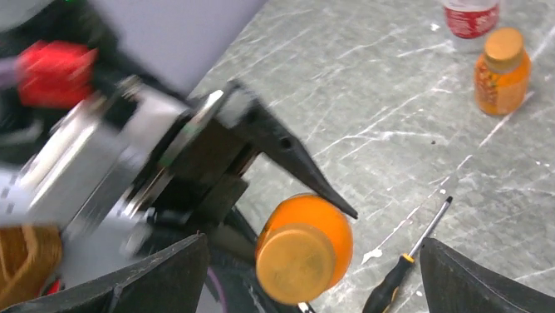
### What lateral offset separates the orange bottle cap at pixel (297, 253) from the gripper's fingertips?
0.9 cm to the left

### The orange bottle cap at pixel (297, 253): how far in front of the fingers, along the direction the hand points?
1.4 cm

